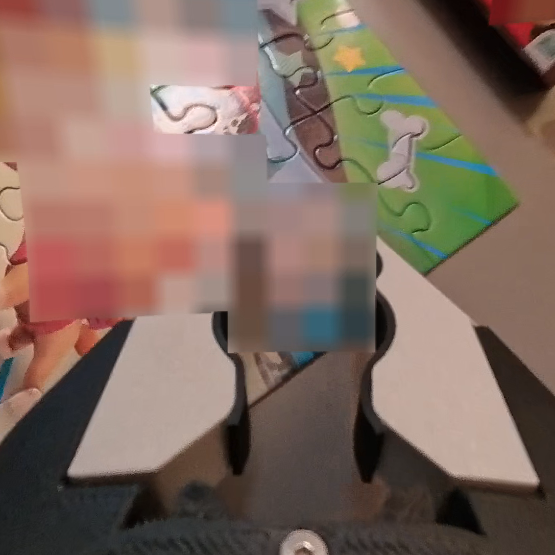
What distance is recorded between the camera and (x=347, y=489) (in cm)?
14.1

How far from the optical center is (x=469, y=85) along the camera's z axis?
8.21 inches

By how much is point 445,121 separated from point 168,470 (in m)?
0.199

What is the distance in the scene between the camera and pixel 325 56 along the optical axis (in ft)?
0.665

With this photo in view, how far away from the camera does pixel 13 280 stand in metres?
0.151

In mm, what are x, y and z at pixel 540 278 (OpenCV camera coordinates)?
(119, 0, 176)

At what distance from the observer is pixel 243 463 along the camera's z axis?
13.1cm

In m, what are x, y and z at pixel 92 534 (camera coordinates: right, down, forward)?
(-0.024, 0.034, 0.058)

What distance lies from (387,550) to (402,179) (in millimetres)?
162

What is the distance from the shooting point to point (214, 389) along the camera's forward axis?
78 mm

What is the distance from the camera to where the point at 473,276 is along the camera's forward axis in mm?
173

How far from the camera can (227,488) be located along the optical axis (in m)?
0.138

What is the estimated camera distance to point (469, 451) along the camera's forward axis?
0.064m

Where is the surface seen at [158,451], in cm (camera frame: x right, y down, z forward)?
(-1.9, 2.8, 6.8)
